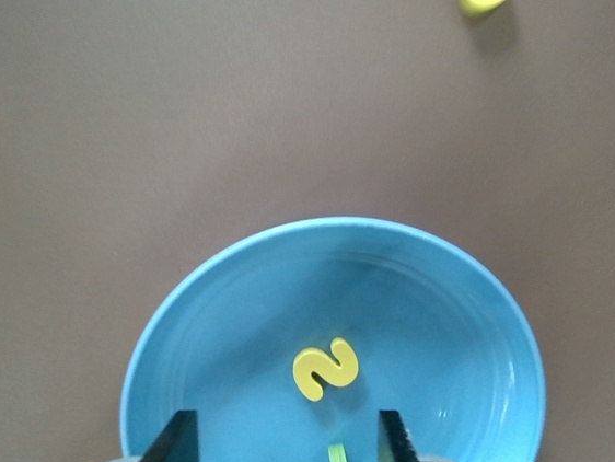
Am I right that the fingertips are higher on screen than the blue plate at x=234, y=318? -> no
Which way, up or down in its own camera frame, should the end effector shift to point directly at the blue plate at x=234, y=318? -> up
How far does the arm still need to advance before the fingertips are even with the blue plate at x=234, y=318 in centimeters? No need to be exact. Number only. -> 4
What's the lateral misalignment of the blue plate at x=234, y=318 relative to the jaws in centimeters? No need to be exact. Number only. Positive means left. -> 3
